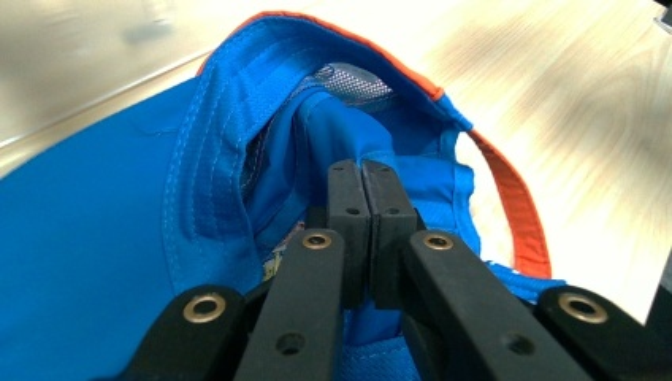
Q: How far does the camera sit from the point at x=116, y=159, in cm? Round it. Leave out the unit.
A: 13
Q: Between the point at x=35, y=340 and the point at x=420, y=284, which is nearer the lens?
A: point at x=420, y=284
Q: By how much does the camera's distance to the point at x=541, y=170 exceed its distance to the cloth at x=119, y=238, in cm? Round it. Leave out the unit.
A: 8
